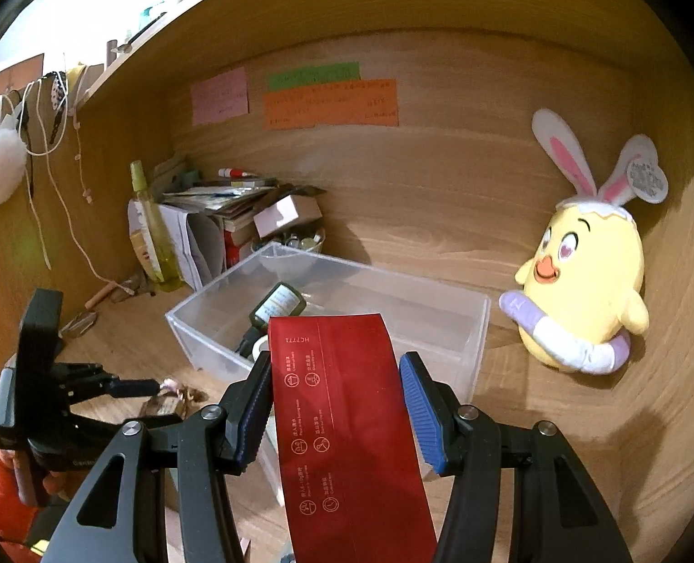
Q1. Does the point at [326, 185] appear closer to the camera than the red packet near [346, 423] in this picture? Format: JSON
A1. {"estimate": false}

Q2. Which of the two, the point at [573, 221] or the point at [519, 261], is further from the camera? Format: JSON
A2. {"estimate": "point at [519, 261]"}

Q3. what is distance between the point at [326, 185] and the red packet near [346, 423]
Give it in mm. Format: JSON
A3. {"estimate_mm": 357}

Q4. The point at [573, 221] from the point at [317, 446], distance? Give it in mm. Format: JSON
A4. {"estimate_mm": 271}

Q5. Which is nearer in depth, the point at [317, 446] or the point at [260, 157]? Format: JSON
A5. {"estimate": "point at [317, 446]"}

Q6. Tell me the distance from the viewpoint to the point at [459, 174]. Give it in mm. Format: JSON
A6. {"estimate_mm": 311}

